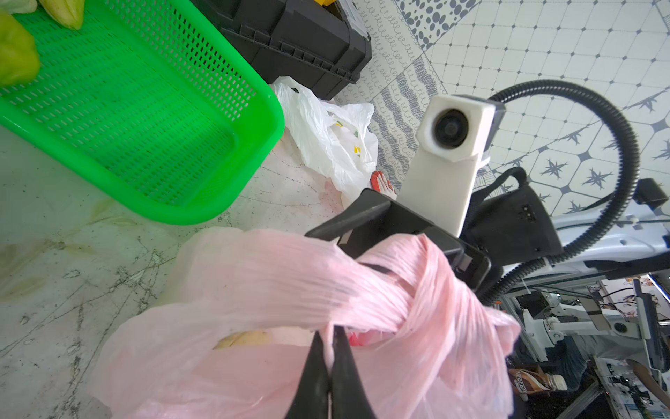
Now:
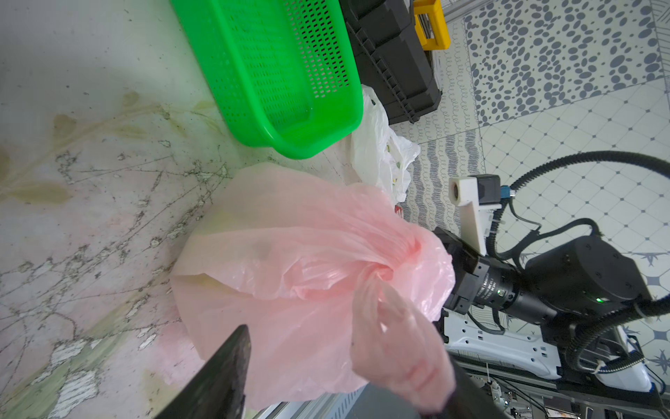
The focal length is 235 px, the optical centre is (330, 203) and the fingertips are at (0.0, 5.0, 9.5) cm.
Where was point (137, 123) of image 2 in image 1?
[28, 274]
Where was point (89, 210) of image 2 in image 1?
[12, 393]
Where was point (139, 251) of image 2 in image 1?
[91, 396]
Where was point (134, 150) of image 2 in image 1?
[37, 304]
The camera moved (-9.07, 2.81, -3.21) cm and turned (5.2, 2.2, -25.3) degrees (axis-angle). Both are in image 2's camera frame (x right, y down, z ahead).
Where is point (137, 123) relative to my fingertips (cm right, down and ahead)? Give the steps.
In image 1: (28, 274)
Lens distortion: small
Corrected for the turn = (28, 274) rotated by (-5.2, -2.2, 25.3) degrees = (-5, 153)
Parallax in x = -5 - 137 = -142 px
Pixels from centre = -5 - 330 = -335 px
Depth = (focal length * move right - pixels from centre * move ahead) / parallax = (235 * (-9.07) - (-335) * (-3.21)) / (-142) = (-2131.45 - 1075.35) / (-142) = -3206.8 / (-142) = 22.6 cm
Right of the camera ≈ -18.5 cm
Down from the camera ≈ -7.2 cm
From the fingertips = (right, down, depth) - fingertips = (-18.5, -7.2, 22.6) - (0.0, 5.0, 9.5) = (-18.5, -12.2, 13.1) cm
Is that point where the fingertips would close? no
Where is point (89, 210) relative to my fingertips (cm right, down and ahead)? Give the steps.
In image 1: (12, 393)
Lens distortion: small
Corrected for the turn = (12, 393) rotated by (-5.2, -2.2, 25.3) degrees = (-97, 263)
Parallax in x = -97 - 89 = -186 px
Pixels from centre = -97 - 330 = -427 px
Depth = (focal length * move right - pixels from centre * move ahead) / parallax = (235 * (-9.07) - (-427) * (-3.21)) / (-186) = (-2131.45 - 1370.67) / (-186) = -3502.12 / (-186) = 18.8 cm
Right of the camera = (x - centre x) * depth / focal length = (89 - 330) * 18.8 / 235 = -19.3 cm
Down from the camera = (y - centre y) * depth / focal length = (210 - 203) * 18.8 / 235 = 0.6 cm
From the fingertips = (right, down, depth) - fingertips = (-19.3, 0.6, 18.8) - (0.0, 5.0, 9.5) = (-19.3, -4.4, 9.3) cm
Is that point where the fingertips would close? no
